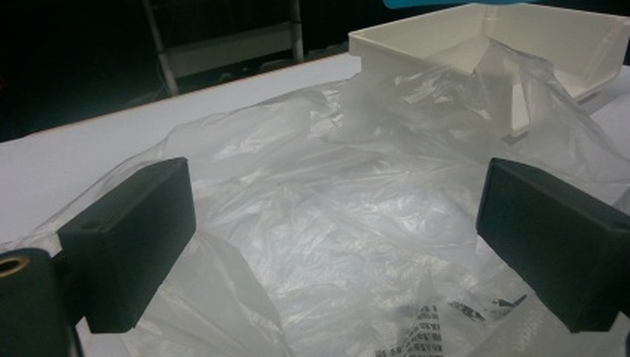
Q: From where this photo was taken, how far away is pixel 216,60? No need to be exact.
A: approx. 1722mm
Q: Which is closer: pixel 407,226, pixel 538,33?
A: pixel 407,226
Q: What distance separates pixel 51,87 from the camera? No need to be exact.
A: approx. 1504mm
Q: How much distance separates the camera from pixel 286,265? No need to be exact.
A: approx. 222mm
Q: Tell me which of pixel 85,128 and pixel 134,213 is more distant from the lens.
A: pixel 85,128
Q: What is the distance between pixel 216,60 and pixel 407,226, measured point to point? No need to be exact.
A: approx. 1727mm
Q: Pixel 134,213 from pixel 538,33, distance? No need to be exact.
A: approx. 601mm
